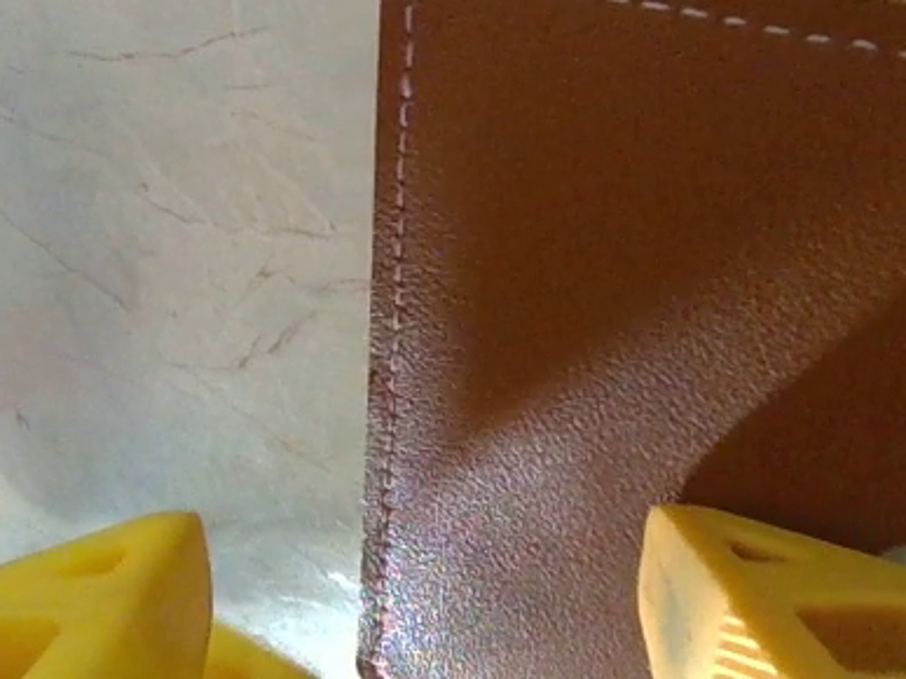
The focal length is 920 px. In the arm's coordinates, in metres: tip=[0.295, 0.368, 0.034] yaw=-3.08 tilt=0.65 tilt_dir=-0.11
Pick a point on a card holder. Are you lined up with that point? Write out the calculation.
Card holder: pixel (724, 284)
Going straight down, the gripper lands at: (519, 469)
Offset right in the image: about 0.022 m
Offset up in the image: about 0.030 m
Image right, in the arm's axes = (cos(yaw), sin(yaw)) = (cos(-3.08), sin(-3.08)) = (-0.998, -0.062)
Image up, in the arm's axes = (-sin(yaw), cos(yaw)) = (0.062, -0.998)
Move = offset right * image right + offset up * image up = 0.022 * (-0.998, -0.062) + 0.030 * (0.062, -0.998) = (-0.020, -0.031) m
Goal = tip + move = (0.295, 0.368) + (-0.020, -0.031) = (0.275, 0.337) m
Distance to move = sqrt((-0.020)^2 + (-0.031)^2) = 0.037 m
Lined up (within 0.02 m)? 0.037 >= 0.02, so no
